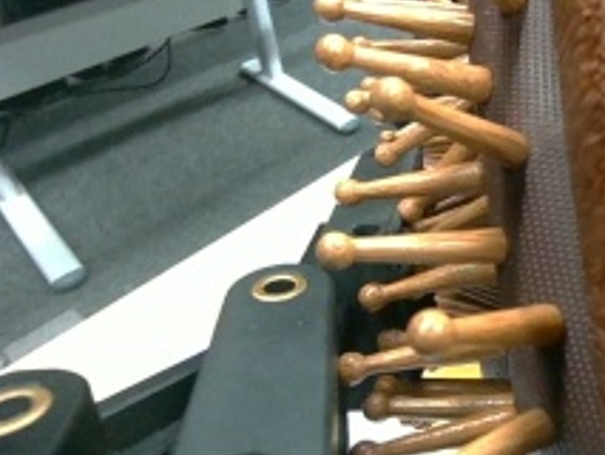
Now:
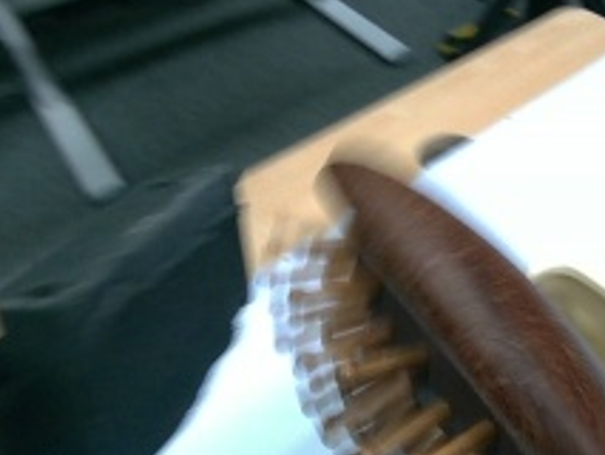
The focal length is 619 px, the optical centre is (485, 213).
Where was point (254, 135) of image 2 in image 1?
[212, 210]
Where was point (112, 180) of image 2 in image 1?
[71, 265]
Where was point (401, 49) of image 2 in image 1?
[350, 118]
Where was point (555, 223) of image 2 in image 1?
hidden
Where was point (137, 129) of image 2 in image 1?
[95, 213]
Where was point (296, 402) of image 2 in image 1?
hidden
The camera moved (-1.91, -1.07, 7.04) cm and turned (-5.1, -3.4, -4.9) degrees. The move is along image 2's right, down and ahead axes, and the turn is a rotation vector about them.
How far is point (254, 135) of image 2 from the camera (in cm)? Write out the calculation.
In image 1: (212, 210)
Lens distortion: small
Corrected for the turn = (212, 210) rotated by (5.1, 3.4, 4.9) degrees = (257, 134)
Shift in x = 257 − 254 = 3 px, too small to triangulate
Depth by eye ≈ 145.0 cm
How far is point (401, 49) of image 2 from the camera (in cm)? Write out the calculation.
In image 1: (350, 118)
Lens distortion: small
Corrected for the turn = (350, 118) rotated by (5.1, 3.4, 4.9) degrees = (397, 52)
Shift in x = 397 − 401 = -4 px, too small to triangulate
Depth by eye ≈ 164.4 cm
